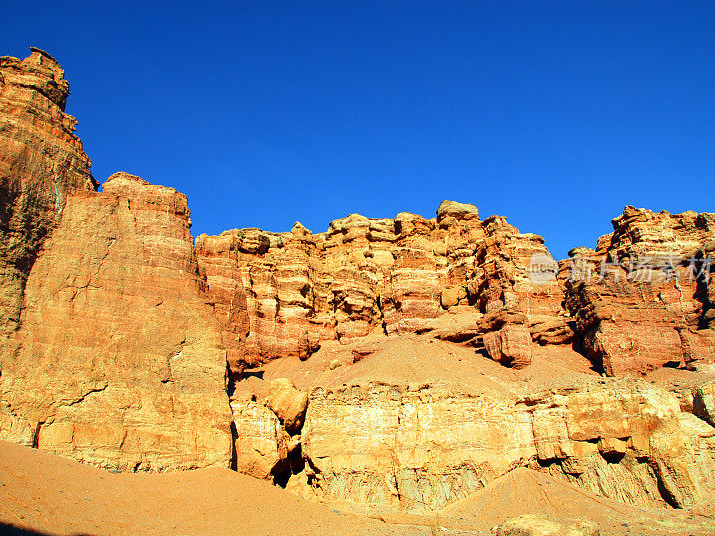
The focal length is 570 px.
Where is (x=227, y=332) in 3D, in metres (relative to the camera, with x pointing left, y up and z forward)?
(8.34, -4.14, 36.78)

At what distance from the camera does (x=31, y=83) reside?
87.3 feet

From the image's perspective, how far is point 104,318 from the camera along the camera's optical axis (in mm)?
25094

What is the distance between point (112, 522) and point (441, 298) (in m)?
37.2

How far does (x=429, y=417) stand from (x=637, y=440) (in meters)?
9.83

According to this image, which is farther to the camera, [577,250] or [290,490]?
[577,250]

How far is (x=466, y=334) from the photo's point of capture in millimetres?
42093

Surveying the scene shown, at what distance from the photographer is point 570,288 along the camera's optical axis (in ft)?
154

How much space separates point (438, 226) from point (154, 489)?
43631 mm

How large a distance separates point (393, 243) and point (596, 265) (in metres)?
19.4

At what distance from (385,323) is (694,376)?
894 inches

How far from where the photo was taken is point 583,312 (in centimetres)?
4128

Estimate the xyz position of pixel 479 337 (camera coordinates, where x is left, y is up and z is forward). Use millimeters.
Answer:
(-8817, -5030, 41665)

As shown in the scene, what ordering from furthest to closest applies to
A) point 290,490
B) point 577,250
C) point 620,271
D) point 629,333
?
1. point 577,250
2. point 620,271
3. point 629,333
4. point 290,490

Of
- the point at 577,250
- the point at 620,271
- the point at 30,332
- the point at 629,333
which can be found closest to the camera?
the point at 30,332

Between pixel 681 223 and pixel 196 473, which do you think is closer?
pixel 196 473

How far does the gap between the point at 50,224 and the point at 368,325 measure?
94.1 ft

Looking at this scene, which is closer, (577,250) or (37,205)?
(37,205)

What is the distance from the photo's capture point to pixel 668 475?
26.6m

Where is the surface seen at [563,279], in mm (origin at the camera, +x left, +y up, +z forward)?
(-17914, -1005, 50208)

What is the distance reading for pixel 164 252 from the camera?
95.5 feet

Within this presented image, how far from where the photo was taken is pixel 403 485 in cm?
2698

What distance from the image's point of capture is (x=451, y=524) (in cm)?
2464
